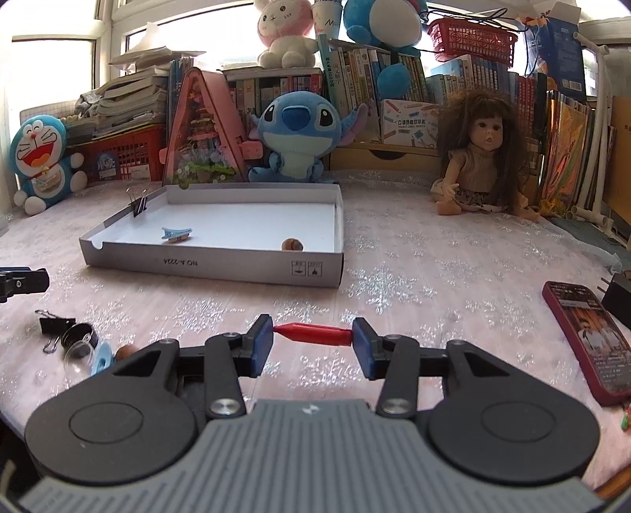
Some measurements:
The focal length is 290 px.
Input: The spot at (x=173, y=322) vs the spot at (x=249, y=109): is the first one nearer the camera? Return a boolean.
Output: True
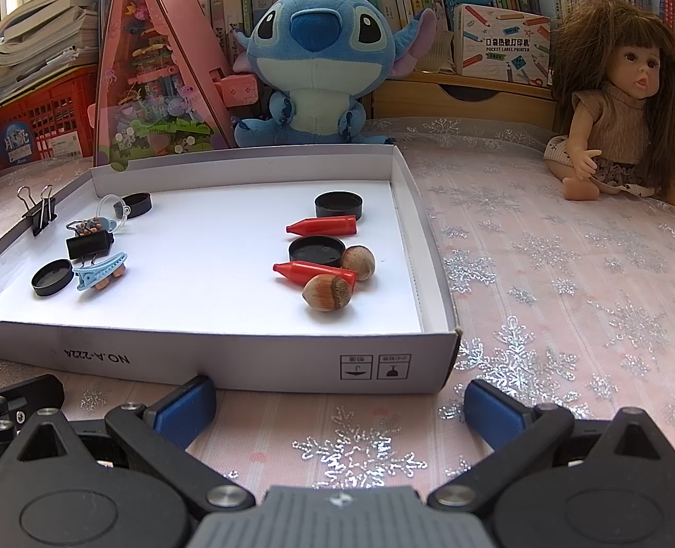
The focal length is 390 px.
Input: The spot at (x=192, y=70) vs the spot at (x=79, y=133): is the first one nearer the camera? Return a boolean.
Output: True
